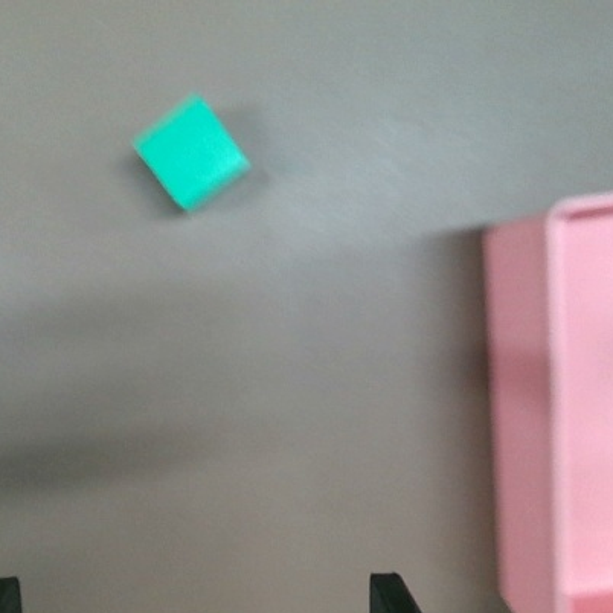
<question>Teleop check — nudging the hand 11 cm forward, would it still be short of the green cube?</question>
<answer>yes</answer>
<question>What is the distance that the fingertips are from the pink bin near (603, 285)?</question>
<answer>Estimated at 39.8 cm.</answer>
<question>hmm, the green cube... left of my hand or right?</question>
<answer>For the green cube, it's left.</answer>
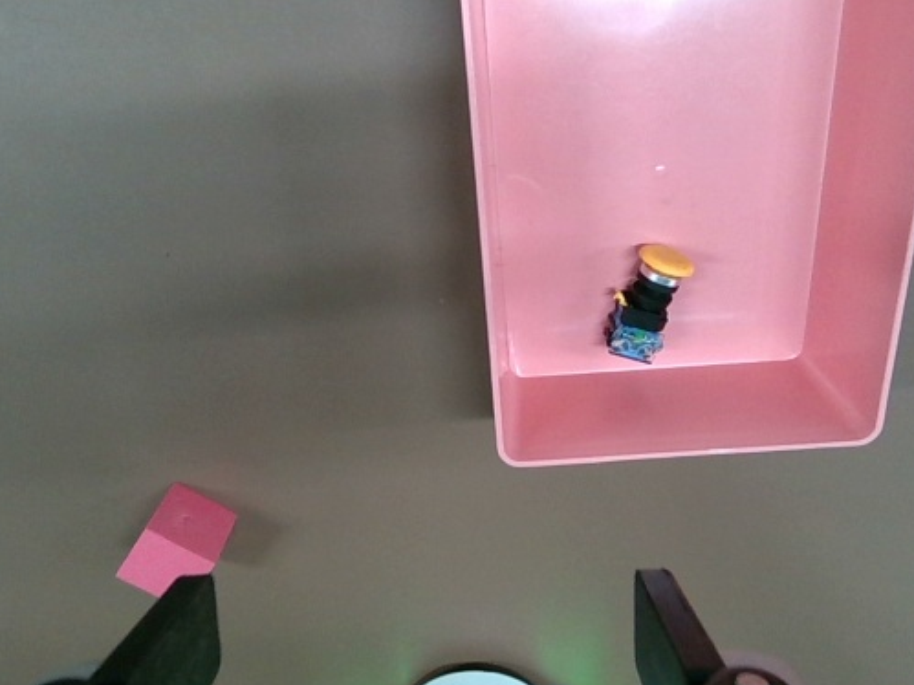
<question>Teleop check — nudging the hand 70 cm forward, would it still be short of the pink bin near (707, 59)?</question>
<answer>no</answer>
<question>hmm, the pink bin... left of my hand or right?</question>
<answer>For the pink bin, it's right.</answer>
